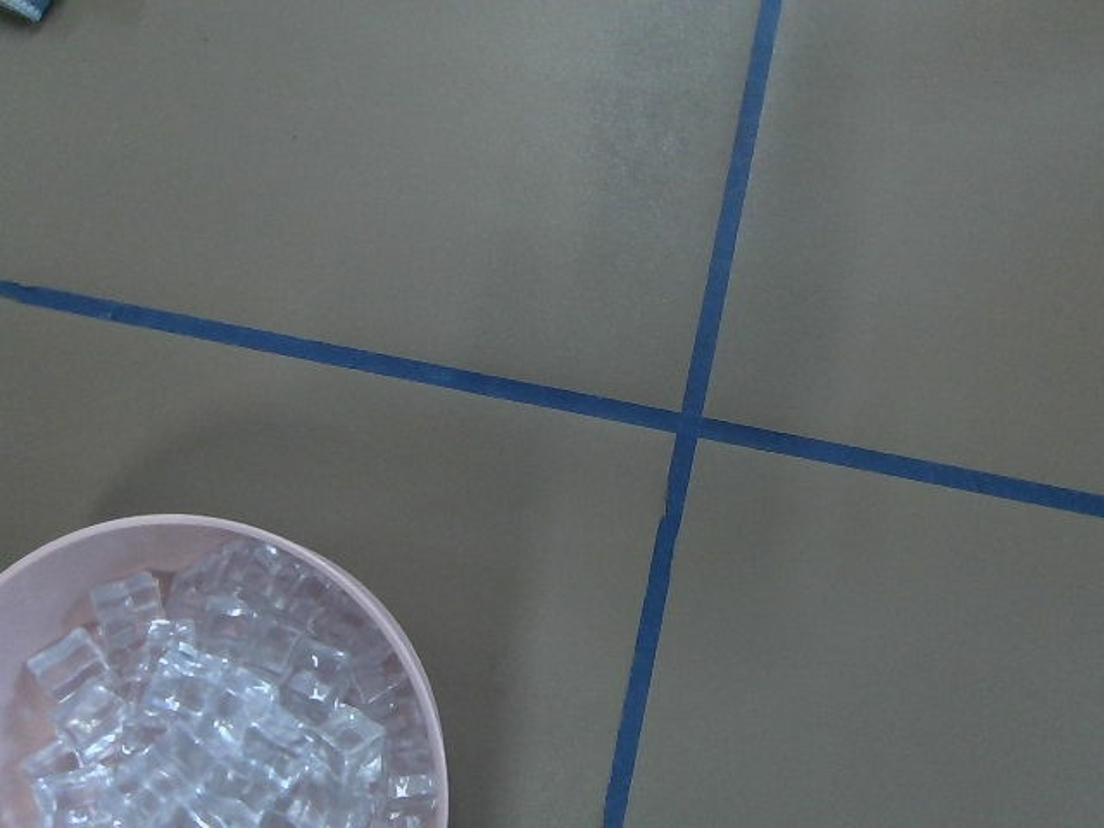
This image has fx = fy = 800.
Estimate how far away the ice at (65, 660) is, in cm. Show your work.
True span ≈ 2.2 cm
Edges: (55, 644), (82, 686)
Span in the image = √((82 - 55)² + (686 - 644)²) = 50 px
Distance = focal length · true span / span in the image = 800 · 2.2 / 50 = 35.2 cm
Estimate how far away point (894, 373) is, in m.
0.38
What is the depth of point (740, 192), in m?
0.39
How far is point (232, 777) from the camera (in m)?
0.31
